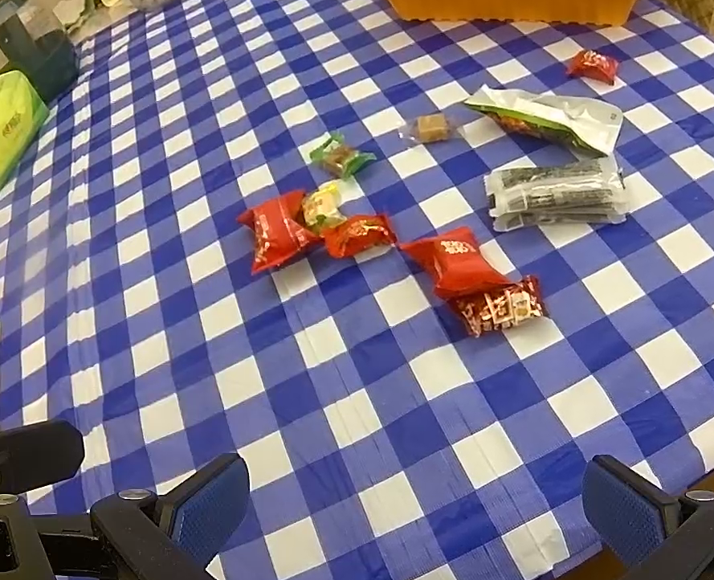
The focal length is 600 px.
I'd like the distance from the camera to the green-and-silver pouch at pixel [549, 117]. Use millimeters. A rough figure will do. Answer in a sentence.

In camera coordinates, the green-and-silver pouch at pixel [549, 117] has a depth of 389 millimeters.

I'd like the distance from the camera to the small red candy at pixel [593, 65]. Use millimeters. A rough figure will do. Answer in a sentence.

In camera coordinates, the small red candy at pixel [593, 65] has a depth of 423 millimeters.

I'd like the distance from the camera to the grey packet at pixel [554, 198]. Use millimeters. A rough figure will do. Answer in a sentence.

In camera coordinates, the grey packet at pixel [554, 198] has a depth of 349 millimeters.

I'd like the distance from the camera to the spot at [527, 205]. Use millimeters. A rough figure will do. Answer in a sentence.

In camera coordinates, the spot at [527, 205] has a depth of 351 millimeters.

I'd like the distance from the camera to the spot at [436, 39]. Use millimeters. A rough figure will do. Answer in a sentence.

In camera coordinates, the spot at [436, 39] has a depth of 521 millimeters.

I'd like the distance from the camera to the spot at [574, 2]. Use millimeters. A rough figure will do. Answer in a sentence.

In camera coordinates, the spot at [574, 2] has a depth of 462 millimeters.

